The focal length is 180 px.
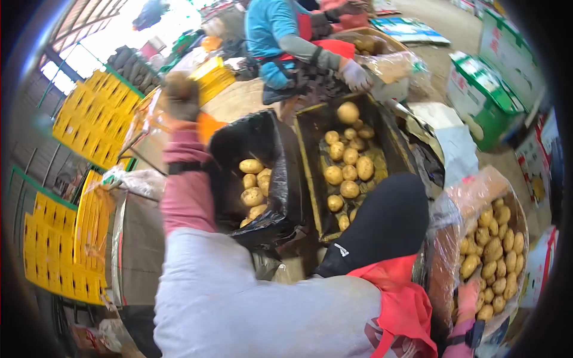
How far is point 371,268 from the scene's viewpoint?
339mm

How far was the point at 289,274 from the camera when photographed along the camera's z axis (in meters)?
0.775

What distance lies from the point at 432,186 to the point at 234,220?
92.8 centimetres

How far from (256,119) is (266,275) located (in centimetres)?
68.1

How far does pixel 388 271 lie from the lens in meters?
0.322

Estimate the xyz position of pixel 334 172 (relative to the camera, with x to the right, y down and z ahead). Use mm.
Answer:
(227, -51, 796)

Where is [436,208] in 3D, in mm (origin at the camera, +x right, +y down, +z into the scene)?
(487, 80, 428)

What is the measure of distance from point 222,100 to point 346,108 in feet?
4.470

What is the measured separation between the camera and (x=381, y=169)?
2.597ft

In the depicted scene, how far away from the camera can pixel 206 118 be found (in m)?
0.922

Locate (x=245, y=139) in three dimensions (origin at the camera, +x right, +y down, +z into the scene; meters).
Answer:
(-0.167, -0.197, 0.778)

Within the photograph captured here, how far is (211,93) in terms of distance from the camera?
5.483 feet

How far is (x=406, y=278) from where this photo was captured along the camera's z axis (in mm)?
311

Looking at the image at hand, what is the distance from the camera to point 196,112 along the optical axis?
36.6 cm

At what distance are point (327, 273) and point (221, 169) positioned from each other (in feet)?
1.927

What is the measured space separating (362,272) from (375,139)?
2.365 feet

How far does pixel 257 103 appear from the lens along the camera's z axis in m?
1.471
